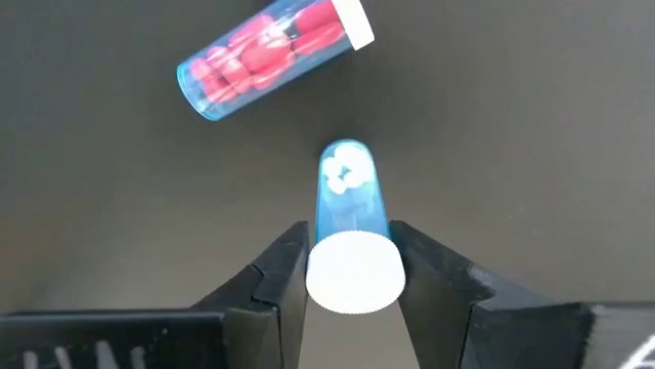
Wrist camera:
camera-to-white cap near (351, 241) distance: 0.085 m
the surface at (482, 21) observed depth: 0.118 m
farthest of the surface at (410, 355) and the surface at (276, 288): the surface at (410, 355)
